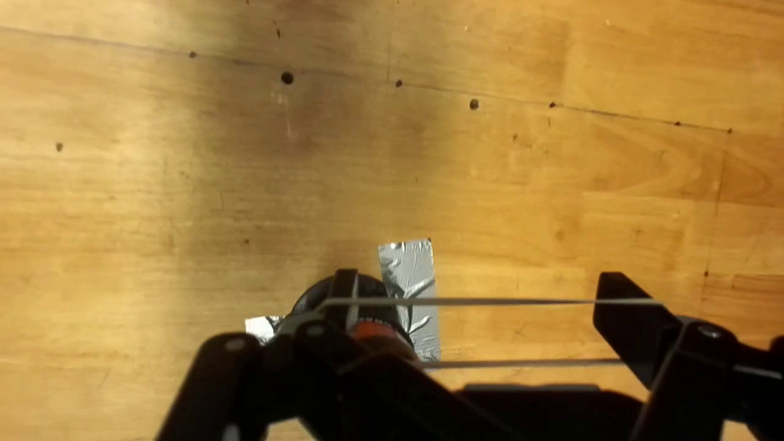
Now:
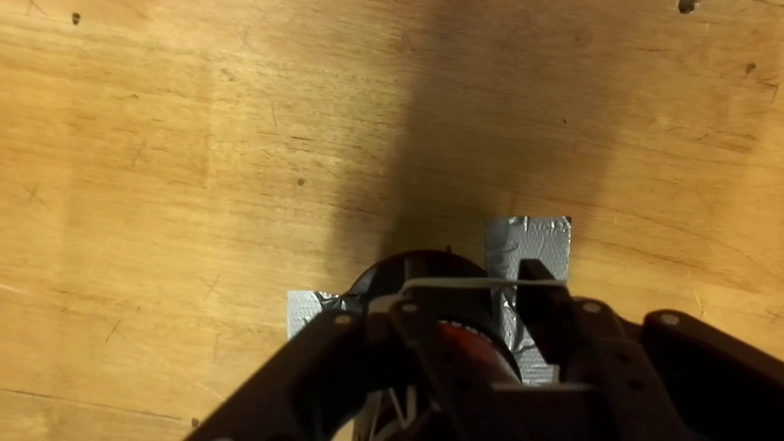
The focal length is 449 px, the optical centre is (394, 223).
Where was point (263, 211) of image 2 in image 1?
[220, 266]
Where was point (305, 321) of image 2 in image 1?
[260, 340]
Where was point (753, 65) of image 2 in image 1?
[516, 135]
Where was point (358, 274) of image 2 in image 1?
[296, 298]
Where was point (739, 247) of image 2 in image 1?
[530, 242]
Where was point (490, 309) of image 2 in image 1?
[389, 306]
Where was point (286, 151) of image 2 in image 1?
[233, 221]
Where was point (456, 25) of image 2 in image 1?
[340, 127]
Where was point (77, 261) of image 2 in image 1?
[70, 328]
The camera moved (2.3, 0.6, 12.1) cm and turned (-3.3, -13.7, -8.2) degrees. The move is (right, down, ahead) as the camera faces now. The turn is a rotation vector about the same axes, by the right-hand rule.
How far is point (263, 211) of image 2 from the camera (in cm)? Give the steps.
In image 1: (220, 266)
Lens distortion: small
Corrected for the turn = (220, 266) rotated by (3.3, 13.7, 8.2) degrees = (333, 222)
Parallax in x = 333 - 263 = 70 px
Pixels from centre = 333 - 394 = -61 px
Depth = (focal length * move right - pixels from centre * move ahead) / parallax = (449 * 2.3 - (-61) * 12.1) / 70 = (1032.7 - (-738.1)) / 70 = 1770.8 / 70 = 25.3 cm
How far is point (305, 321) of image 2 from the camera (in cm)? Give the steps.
In image 1: (260, 340)
Lens distortion: small
Corrected for the turn = (260, 340) rotated by (3.3, 13.7, 8.2) degrees = (359, 297)
Parallax in x = 359 - 305 = 54 px
Pixels from centre = 359 - 394 = -35 px
Depth = (focal length * move right - pixels from centre * move ahead) / parallax = (449 * 2.3 - (-35) * 12.1) / 54 = (1032.7 - (-423.5)) / 54 = 1456.2 / 54 = 27.0 cm
